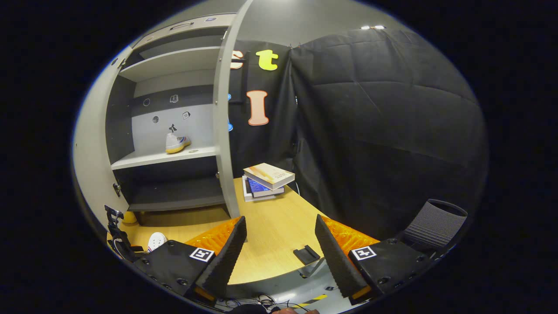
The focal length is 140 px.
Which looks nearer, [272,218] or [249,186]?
[272,218]

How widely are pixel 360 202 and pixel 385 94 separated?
706mm

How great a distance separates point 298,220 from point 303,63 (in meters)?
1.178

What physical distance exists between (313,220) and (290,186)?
58.6cm

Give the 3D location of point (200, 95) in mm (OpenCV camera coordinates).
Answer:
(-392, -351, 554)

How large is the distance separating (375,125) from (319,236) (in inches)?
26.85

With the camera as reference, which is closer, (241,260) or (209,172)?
(241,260)

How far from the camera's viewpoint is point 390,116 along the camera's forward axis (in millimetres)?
482

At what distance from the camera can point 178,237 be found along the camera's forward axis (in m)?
0.320

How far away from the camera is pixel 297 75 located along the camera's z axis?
921mm

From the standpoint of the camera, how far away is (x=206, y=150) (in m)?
0.428

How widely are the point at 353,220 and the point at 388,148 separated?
0.570 m

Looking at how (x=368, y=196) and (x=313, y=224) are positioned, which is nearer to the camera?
(x=313, y=224)

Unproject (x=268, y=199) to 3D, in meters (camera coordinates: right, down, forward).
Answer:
(-0.050, 0.242, 0.662)

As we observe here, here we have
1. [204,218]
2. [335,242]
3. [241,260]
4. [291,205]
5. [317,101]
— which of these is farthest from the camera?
[317,101]

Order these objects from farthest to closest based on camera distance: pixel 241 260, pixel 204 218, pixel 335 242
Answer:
pixel 204 218 > pixel 241 260 > pixel 335 242

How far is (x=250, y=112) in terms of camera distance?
0.901 metres

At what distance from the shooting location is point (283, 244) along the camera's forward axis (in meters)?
0.376

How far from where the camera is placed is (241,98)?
838 millimetres

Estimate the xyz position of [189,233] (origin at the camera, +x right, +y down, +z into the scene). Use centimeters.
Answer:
(-33.5, 32.0, 36.0)

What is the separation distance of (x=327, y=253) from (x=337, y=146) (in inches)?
30.60

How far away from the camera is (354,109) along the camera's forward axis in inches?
24.97

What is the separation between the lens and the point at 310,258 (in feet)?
0.981
